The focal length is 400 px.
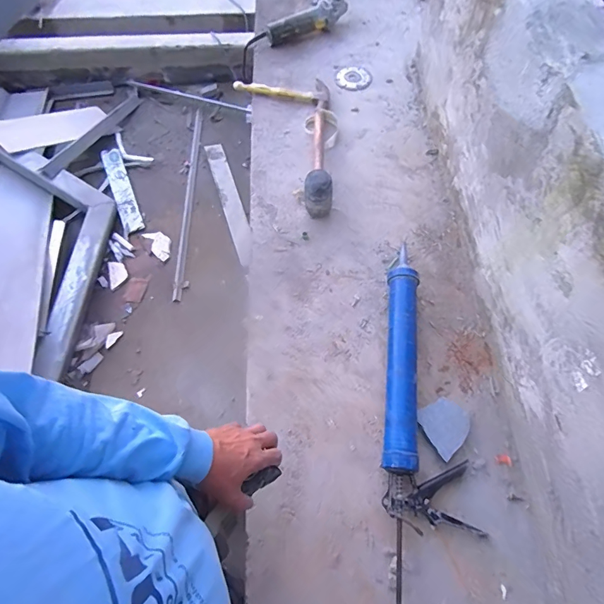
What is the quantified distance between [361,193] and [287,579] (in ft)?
2.60

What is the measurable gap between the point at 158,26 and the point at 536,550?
2.83 meters

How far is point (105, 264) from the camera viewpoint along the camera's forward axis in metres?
1.76

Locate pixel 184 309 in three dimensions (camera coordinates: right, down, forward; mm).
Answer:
(-496, 33, 1698)

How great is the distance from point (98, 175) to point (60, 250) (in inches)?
21.35

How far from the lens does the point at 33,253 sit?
162.0cm

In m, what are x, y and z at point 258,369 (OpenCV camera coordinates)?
(-0.085, 0.131, 0.776)

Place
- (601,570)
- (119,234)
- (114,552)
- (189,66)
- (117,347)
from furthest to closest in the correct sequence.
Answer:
1. (189,66)
2. (119,234)
3. (117,347)
4. (601,570)
5. (114,552)

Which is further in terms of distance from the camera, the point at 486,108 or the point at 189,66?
the point at 189,66

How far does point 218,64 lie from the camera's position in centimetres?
221.4

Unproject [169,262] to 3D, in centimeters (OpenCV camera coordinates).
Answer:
(-59.3, -17.6, 178.7)

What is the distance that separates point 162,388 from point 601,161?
1440mm

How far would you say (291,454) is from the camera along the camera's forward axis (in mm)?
701

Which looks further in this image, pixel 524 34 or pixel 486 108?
pixel 486 108

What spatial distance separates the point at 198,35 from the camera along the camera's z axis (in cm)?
220.2

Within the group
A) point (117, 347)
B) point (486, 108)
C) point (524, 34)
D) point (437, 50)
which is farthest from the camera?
point (117, 347)

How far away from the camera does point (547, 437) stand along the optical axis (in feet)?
1.98

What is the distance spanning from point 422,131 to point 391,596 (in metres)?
1.01

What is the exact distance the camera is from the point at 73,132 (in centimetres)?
209.3

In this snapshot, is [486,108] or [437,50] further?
[437,50]

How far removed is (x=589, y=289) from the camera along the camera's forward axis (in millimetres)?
509

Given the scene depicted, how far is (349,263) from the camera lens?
0.88 m

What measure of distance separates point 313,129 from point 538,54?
561 millimetres
